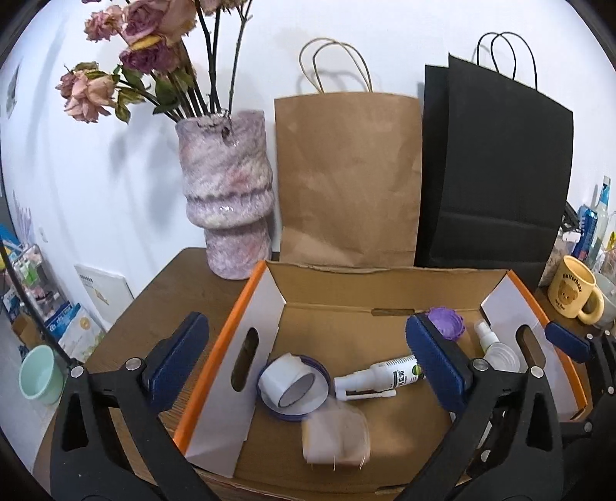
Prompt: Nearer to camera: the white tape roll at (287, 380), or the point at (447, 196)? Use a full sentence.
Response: Of the white tape roll at (287, 380) and the point at (447, 196), the shallower in depth is the white tape roll at (287, 380).

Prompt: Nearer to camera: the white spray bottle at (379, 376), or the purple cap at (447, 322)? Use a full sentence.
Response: Of the white spray bottle at (379, 376) and the purple cap at (447, 322), the shallower in depth is the white spray bottle.

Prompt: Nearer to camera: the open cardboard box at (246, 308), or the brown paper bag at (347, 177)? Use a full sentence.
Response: Of the open cardboard box at (246, 308) and the brown paper bag at (347, 177), the shallower in depth is the open cardboard box.

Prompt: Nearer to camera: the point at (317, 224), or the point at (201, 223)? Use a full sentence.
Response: Of the point at (317, 224) and the point at (201, 223), the shallower in depth is the point at (201, 223).

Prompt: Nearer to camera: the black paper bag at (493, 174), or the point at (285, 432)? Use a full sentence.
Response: Of the black paper bag at (493, 174) and the point at (285, 432), the shallower in depth is the point at (285, 432).

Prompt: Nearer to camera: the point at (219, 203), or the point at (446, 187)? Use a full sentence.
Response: Of the point at (219, 203) and the point at (446, 187), the shallower in depth is the point at (446, 187).

